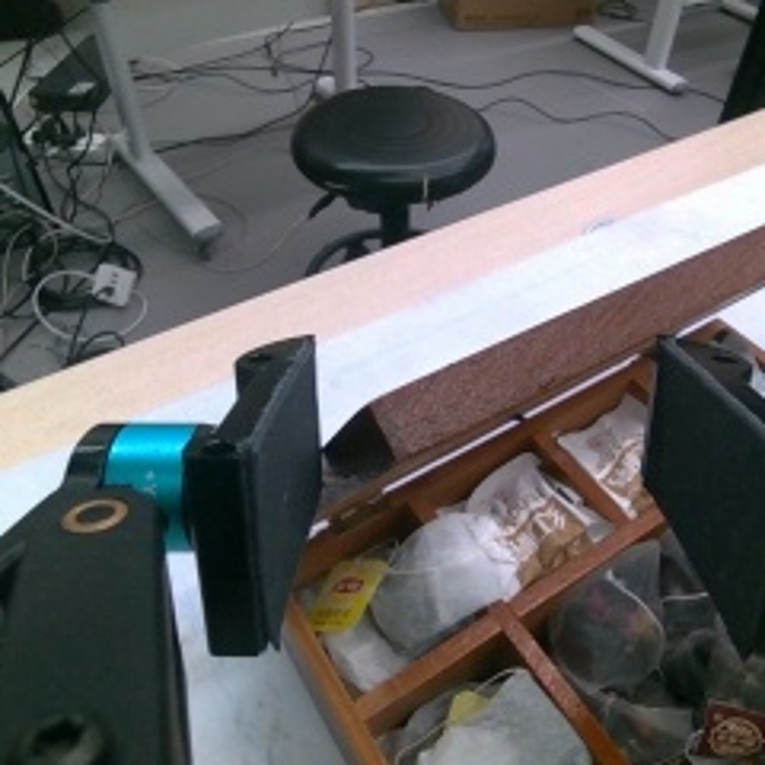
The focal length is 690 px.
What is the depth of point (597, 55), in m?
2.306
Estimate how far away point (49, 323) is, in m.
1.378
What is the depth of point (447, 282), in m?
0.464
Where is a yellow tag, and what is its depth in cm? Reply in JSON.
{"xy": [355, 575], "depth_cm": 26.0}
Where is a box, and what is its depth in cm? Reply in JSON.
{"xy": [495, 645], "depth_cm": 24.1}
